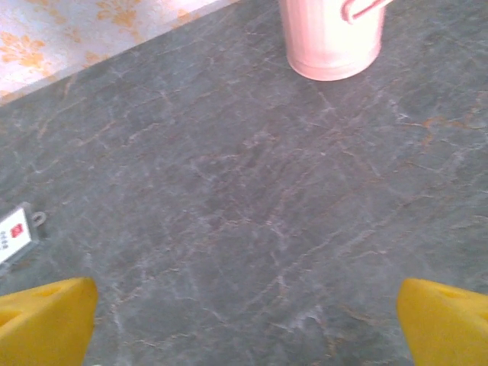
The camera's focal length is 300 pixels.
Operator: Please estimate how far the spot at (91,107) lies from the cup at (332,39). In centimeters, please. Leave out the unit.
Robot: 29.0
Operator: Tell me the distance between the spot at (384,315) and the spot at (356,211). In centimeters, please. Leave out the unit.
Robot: 7.4
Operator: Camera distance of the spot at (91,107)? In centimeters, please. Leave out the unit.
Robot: 36.6
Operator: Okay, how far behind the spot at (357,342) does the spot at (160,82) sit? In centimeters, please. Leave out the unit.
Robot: 16.0
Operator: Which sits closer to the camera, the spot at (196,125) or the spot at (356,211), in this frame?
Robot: spot at (356,211)
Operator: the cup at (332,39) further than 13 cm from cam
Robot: Yep.
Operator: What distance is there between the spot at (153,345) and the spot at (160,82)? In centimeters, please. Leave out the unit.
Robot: 27.4
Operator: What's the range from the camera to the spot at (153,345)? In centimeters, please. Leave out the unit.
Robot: 22.3
